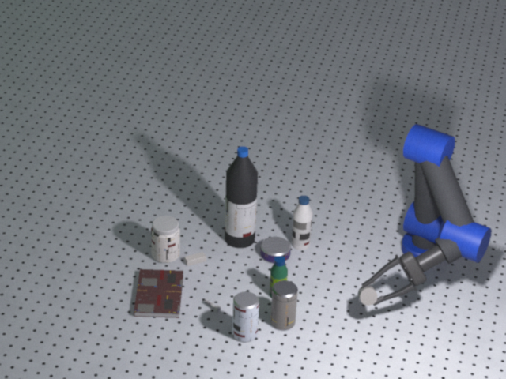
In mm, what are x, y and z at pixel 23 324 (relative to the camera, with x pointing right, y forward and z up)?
(-598, 3103, -353)

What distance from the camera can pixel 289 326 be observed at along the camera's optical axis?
3.113m

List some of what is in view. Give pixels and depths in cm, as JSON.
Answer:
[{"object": "can", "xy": [245, 316], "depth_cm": 302.1}, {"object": "bottle", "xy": [240, 201], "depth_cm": 328.7}]

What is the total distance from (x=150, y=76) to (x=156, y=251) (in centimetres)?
100.3

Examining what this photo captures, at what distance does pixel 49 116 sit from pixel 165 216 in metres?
0.795

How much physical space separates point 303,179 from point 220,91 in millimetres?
567

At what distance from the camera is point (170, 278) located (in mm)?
3247

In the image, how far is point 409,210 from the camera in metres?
3.318

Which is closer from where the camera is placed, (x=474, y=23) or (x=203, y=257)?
(x=203, y=257)

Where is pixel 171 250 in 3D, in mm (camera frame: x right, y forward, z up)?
(-226, 3295, -169)

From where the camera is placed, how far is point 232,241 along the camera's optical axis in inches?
132.99

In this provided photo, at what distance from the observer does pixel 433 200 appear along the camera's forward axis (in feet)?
10.564

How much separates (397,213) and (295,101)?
673mm

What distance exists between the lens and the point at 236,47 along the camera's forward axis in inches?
169.51

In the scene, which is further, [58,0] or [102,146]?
[58,0]

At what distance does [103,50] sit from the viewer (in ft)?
13.963

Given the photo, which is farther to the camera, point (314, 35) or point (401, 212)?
point (314, 35)

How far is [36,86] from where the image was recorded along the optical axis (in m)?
4.048
